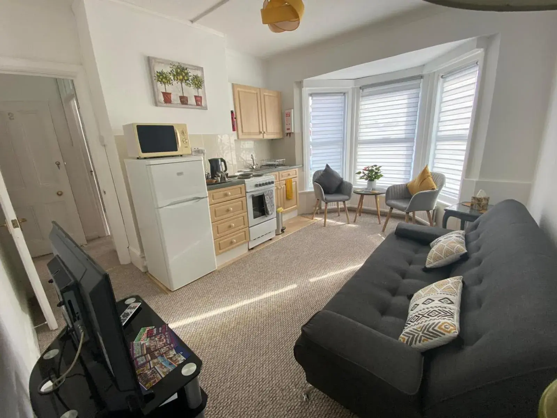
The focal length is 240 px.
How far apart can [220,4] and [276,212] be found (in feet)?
8.35

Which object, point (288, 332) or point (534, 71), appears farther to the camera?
point (534, 71)

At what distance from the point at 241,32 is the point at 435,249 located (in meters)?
3.41

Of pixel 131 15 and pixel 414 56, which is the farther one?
pixel 414 56

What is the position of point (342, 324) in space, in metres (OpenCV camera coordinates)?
(0.29, 0.53, 1.08)

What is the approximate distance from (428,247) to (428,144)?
238cm

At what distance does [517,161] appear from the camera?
8.16ft

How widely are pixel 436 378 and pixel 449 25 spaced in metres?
3.49

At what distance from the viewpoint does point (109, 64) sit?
2.33 m

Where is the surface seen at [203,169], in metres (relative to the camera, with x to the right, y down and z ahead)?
(-0.75, -0.39, 2.38)

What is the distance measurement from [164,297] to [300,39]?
12.4 ft

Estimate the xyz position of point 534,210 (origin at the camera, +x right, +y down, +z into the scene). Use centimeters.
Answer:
(231, 1, 213)

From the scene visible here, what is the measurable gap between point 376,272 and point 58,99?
4517 millimetres

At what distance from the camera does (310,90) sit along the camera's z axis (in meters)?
4.25

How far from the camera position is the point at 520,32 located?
228cm

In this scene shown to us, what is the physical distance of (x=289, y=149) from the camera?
4.41m

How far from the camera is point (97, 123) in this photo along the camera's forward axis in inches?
101

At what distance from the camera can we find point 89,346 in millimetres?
845

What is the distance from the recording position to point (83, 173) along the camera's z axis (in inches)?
140

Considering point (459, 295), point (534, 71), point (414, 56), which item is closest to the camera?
point (459, 295)

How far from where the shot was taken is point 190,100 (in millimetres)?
2982

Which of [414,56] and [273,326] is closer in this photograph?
[273,326]

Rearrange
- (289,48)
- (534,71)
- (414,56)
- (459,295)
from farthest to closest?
(289,48), (414,56), (534,71), (459,295)
